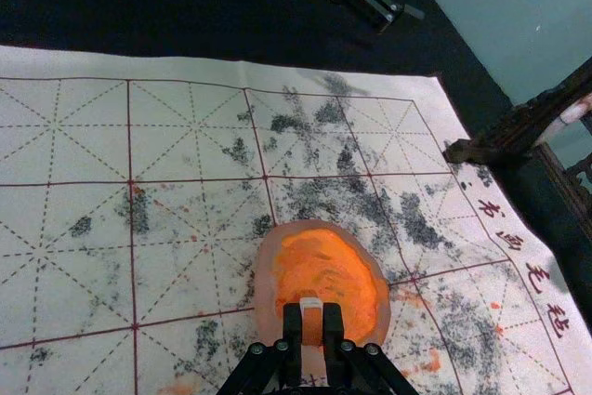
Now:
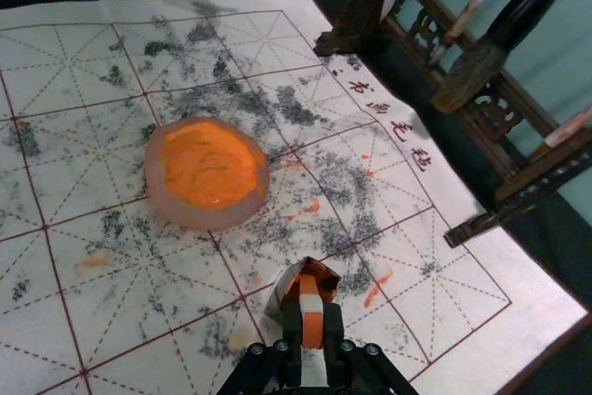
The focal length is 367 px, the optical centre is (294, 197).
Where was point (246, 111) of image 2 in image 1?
[367, 217]
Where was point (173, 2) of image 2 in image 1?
[306, 74]
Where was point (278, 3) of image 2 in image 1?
[410, 92]
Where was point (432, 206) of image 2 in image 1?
[569, 389]
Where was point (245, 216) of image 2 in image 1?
hidden
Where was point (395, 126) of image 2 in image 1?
[530, 271]
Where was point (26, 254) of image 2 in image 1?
[109, 360]
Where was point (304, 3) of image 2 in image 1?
[437, 96]
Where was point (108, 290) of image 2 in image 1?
out of view
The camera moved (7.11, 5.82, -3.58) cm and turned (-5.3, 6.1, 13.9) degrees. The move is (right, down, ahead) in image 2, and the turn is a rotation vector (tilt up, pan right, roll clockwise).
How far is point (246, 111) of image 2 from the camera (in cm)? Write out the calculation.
Same point in image 1: (367, 217)
Lens distortion: small
With the camera's turn undone = (367, 217) rotated by (5.3, -6.1, -13.9) degrees = (326, 170)
Shift in x = 326 - 246 = 80 px
Pixels from centre = 326 - 294 = 32 px
Depth = (focal length * move right - pixels from centre * move ahead) / shift = (367 * 7.11 - 32 * (-3.58)) / 80 = (2609.37 - (-114.56)) / 80 = 2723.93 / 80 = 34.0 cm
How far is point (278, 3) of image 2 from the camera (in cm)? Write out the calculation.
Same point in image 1: (410, 92)
Lens distortion: small
With the camera's turn undone = (410, 92) rotated by (5.3, -6.1, -13.9) degrees = (339, 37)
Shift in x = 339 - 278 = 61 px
Pixels from centre = 339 - 294 = 45 px
Depth = (focal length * move right - pixels from centre * move ahead) / shift = (367 * 7.11 - 45 * (-3.58)) / 61 = (2609.37 - (-161.1)) / 61 = 2770.47 / 61 = 45.4 cm
